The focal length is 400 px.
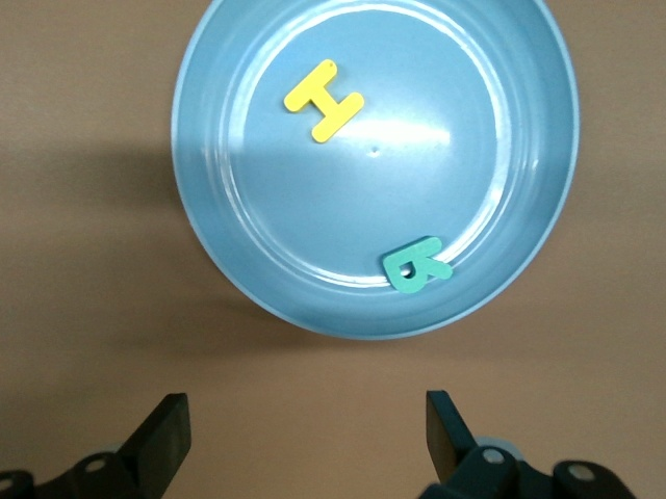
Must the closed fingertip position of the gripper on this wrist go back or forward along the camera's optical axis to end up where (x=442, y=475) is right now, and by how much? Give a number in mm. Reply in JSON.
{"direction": "back", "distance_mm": 37}

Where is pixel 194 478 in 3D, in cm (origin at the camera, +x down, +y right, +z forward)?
(14.6, -9.1, 25.6)

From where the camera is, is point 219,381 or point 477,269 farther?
point 219,381

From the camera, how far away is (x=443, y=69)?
0.205m

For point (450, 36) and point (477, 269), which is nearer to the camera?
point (450, 36)

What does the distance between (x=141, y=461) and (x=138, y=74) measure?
17.7 centimetres

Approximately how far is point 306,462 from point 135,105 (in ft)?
0.765

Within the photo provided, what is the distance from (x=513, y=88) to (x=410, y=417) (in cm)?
20.1

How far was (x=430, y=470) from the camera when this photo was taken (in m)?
0.267

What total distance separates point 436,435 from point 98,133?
0.689ft

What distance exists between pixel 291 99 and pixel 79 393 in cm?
21.0

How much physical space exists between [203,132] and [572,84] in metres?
0.178

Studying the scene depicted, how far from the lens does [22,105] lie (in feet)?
0.654

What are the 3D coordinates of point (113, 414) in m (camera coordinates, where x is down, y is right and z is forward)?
(0.099, -0.134, 0.242)

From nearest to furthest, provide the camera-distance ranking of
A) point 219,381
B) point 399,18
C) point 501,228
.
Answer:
point 399,18
point 501,228
point 219,381

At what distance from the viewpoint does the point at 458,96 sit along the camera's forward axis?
0.683 feet

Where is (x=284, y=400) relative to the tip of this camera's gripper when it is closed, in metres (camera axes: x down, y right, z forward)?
(0.033, -0.020, 0.084)

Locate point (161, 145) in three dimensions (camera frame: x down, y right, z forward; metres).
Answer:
(-0.055, -0.090, 0.208)

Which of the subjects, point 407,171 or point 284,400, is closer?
point 407,171

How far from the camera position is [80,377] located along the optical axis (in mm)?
235

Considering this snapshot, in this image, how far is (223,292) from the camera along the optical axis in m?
0.229

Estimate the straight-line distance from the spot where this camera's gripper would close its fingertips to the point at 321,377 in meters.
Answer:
0.084

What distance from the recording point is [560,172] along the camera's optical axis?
203mm

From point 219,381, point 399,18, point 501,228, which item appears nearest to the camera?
point 399,18

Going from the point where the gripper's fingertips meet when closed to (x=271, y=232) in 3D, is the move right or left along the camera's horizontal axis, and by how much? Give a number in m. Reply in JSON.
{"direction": "left", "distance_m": 0.024}

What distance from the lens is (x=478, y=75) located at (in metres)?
0.206

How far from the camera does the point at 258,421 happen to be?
0.819ft
